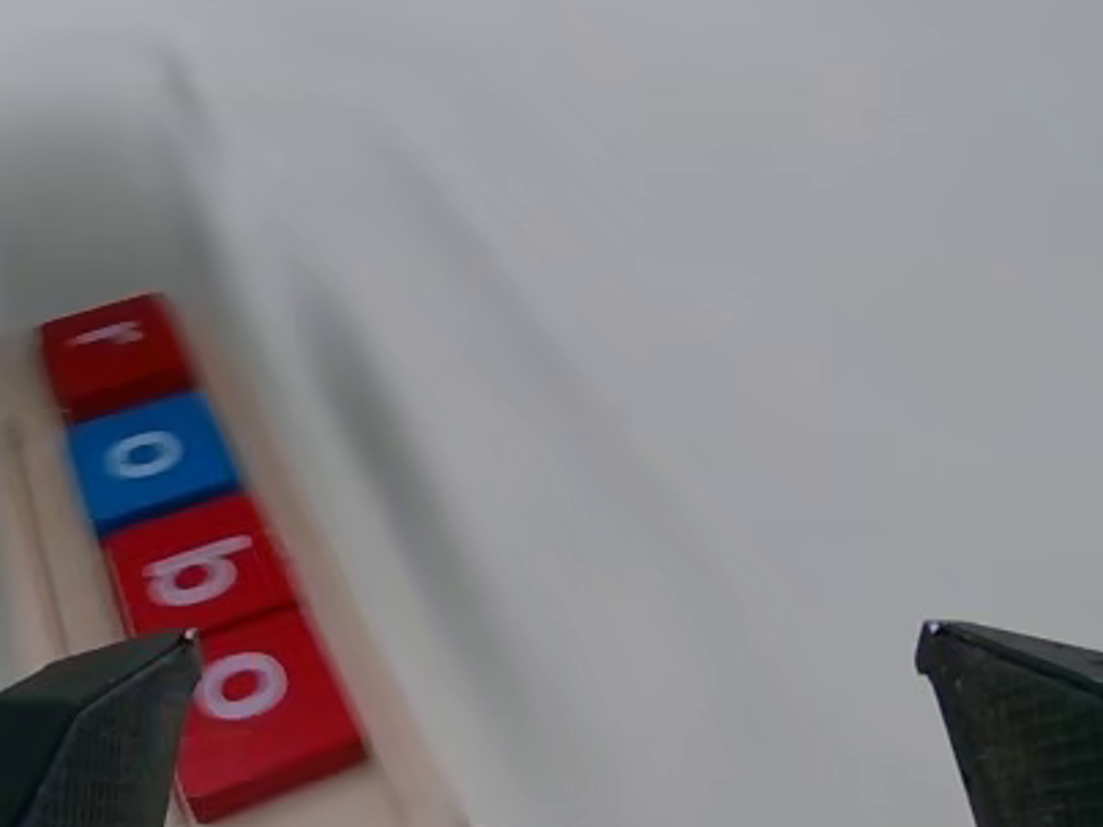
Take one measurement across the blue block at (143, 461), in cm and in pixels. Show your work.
True size ≈ 3.0 cm
Edge pixels: (81, 482), (220, 436)
Size in the image = √((220 - 81)² + (482 - 436)²) = 146 px
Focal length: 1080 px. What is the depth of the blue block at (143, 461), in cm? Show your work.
Distance from the camera = focal length × true size / size in the image = 1080 × 3.0 / 146 = 22.2 cm
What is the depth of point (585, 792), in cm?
18.5
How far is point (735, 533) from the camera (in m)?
0.223
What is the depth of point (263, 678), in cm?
19.2
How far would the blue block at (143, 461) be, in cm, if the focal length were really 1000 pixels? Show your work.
Distance from the camera = focal length × true size / size in the image = 1000 × 3.0 / 146 = 20.5 cm
